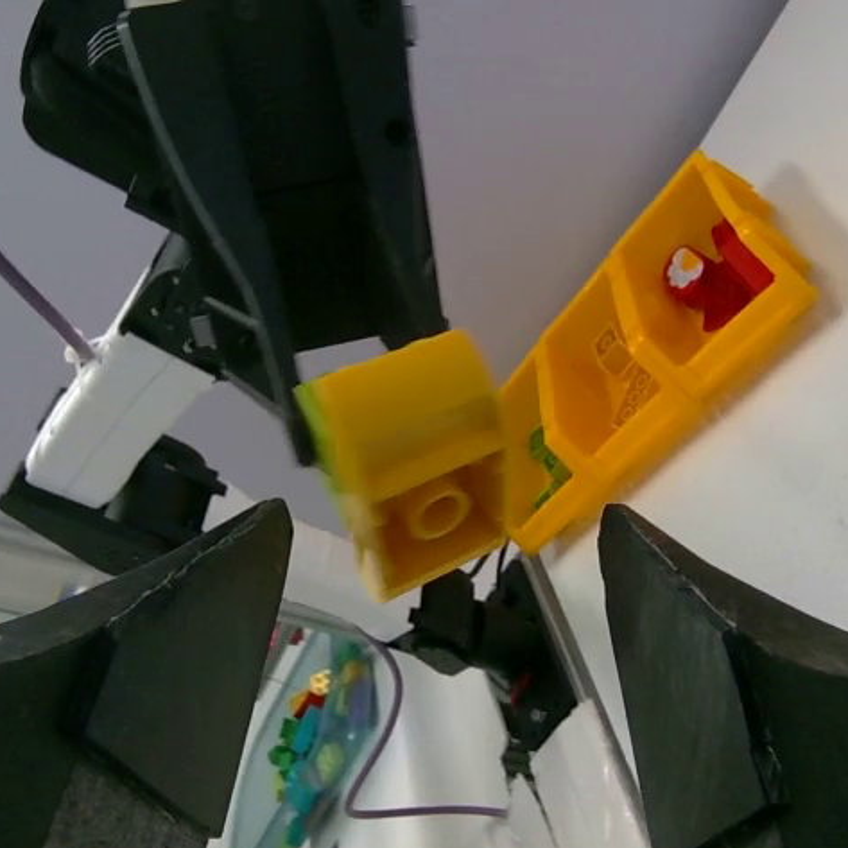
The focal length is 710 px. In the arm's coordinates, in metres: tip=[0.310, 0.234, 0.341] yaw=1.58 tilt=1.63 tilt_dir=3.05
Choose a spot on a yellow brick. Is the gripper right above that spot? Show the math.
Yellow brick: pixel (418, 459)
Spot straight below the gripper: (442, 514)
Gap right in the picture ≈ 0.005 m, ignoring height (the point only appears left of the landing spot because of the viewpoint)
Gap up in the picture ≈ 0.007 m
Picture right, in the arm's axes = (cos(yaw), sin(yaw)) = (cos(1.58), sin(1.58)) = (-0.009, 1.000)
Picture up, in the arm's axes = (-sin(yaw), cos(yaw)) = (-1.000, -0.009)
Move = gap right × picture right + gap up × picture up = 0.005 × (-0.009, 1.000) + 0.007 × (-1.000, -0.009) = (-0.007, 0.005) m
Goal = tip + move = (0.310, 0.234) + (-0.007, 0.005) = (0.303, 0.239) m
Length of the move = √((-0.007)² + 0.005²) = 0.009 m
Lined up (within 0.02 m)? 0.009 < 0.02, so yes
